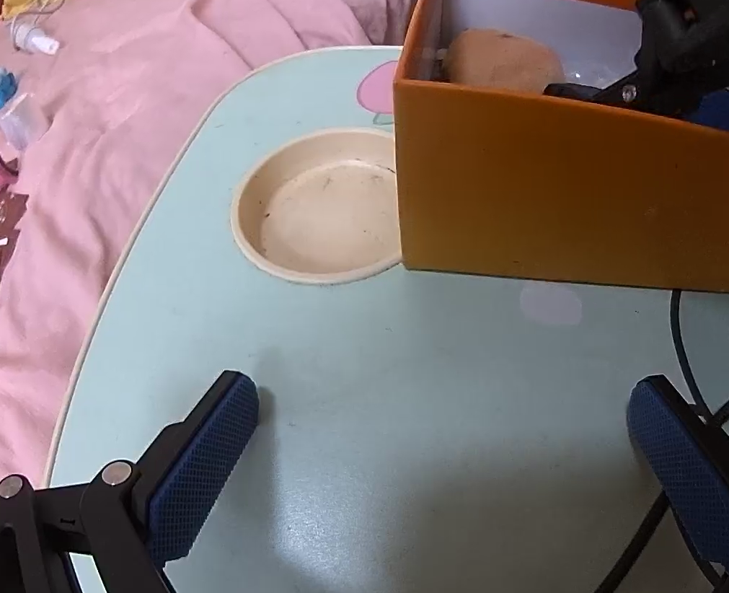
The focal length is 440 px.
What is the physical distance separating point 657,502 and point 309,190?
167 mm

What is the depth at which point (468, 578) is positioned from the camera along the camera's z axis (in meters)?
0.090

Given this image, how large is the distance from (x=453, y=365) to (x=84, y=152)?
305 millimetres

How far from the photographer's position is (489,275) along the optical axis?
132 millimetres

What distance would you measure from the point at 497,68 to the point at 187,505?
0.556 feet

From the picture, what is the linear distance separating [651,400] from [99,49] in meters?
0.562

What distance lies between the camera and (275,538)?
0.099 m

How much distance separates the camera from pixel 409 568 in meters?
0.093

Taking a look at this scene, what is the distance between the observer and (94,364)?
130 millimetres

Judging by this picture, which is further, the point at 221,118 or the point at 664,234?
the point at 221,118

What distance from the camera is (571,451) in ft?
0.338

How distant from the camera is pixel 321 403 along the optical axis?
4.68 inches

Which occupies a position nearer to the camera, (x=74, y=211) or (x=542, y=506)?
(x=542, y=506)

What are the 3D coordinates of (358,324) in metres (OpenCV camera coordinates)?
(-0.002, 0.008, 0.131)

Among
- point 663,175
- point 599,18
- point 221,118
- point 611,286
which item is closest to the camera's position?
point 663,175

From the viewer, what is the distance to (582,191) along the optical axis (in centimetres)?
9.4

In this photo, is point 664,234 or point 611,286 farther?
point 611,286

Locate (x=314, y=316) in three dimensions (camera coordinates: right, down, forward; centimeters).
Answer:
(-1.5, 0.6, 13.4)

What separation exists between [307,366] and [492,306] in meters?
0.057

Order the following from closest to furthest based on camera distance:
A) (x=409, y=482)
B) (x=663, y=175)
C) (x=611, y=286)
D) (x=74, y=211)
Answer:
1. (x=663, y=175)
2. (x=409, y=482)
3. (x=611, y=286)
4. (x=74, y=211)

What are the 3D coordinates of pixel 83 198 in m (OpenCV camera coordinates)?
(-0.188, -0.057, 0.245)

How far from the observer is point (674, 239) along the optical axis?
0.101 m

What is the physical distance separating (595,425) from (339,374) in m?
0.072
